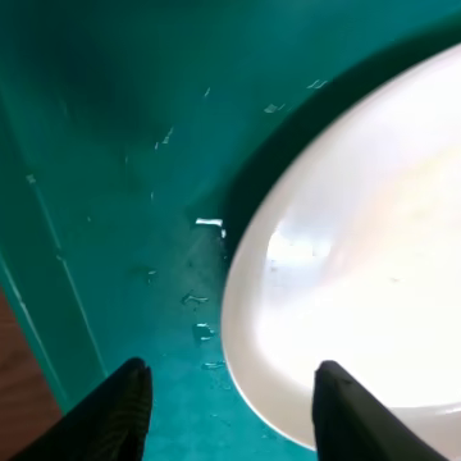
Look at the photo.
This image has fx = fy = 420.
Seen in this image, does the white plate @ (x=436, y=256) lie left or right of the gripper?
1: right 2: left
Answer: 1
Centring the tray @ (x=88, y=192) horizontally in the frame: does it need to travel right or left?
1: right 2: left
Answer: 1
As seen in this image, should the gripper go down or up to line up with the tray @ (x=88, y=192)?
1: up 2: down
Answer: 1
